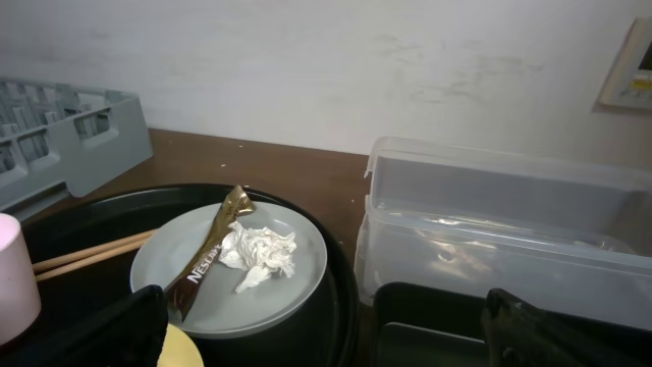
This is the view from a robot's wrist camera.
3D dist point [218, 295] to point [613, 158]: 0.666 metres.
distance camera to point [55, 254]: 0.340 metres.
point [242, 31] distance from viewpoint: 0.564 metres.
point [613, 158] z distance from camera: 0.563 metres.
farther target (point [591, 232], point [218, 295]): Point [591, 232].
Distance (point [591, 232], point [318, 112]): 0.445 metres.
